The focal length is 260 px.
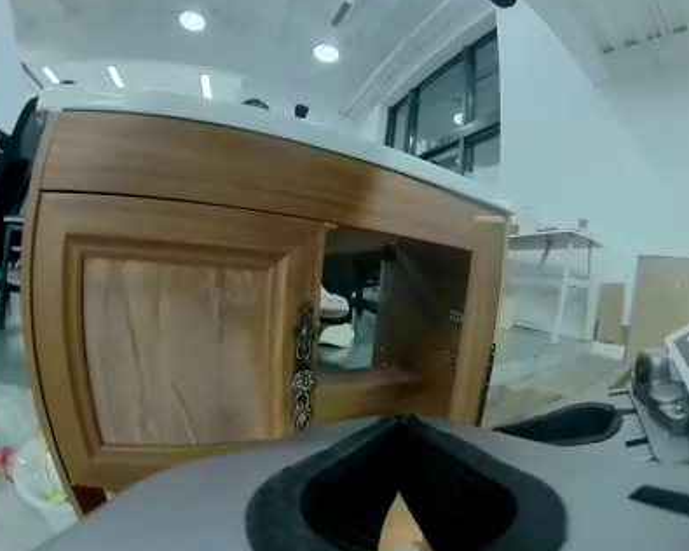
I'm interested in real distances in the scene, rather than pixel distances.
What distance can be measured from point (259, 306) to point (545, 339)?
2058 millimetres

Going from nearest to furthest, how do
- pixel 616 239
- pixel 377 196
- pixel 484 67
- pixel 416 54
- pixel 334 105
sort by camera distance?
pixel 377 196, pixel 616 239, pixel 484 67, pixel 416 54, pixel 334 105

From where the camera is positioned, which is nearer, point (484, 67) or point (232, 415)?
point (232, 415)

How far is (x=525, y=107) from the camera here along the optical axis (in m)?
2.26

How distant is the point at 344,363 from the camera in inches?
36.20

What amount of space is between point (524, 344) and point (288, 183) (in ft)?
5.63

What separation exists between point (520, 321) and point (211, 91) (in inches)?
281.33

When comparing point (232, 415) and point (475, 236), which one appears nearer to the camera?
point (232, 415)

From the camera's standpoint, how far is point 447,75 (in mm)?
4022

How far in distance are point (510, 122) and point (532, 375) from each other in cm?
288.3

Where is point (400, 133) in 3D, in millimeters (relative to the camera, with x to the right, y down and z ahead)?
(1124, -3119, 5269)

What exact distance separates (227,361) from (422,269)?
0.43 meters

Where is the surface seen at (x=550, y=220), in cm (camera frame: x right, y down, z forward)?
(196.4, -56.0, 204.6)

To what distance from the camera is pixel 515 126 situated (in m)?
2.40

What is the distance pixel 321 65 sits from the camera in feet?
16.31

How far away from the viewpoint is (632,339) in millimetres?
1283

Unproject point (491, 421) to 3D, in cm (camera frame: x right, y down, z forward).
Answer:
(45.9, 48.0, 69.9)

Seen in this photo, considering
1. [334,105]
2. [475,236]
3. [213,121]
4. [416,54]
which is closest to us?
[213,121]

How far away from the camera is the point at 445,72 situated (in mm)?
4071

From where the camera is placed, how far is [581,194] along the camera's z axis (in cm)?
175.1

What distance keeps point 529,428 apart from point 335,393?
33.5cm

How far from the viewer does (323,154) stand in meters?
0.26

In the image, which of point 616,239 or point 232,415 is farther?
point 616,239
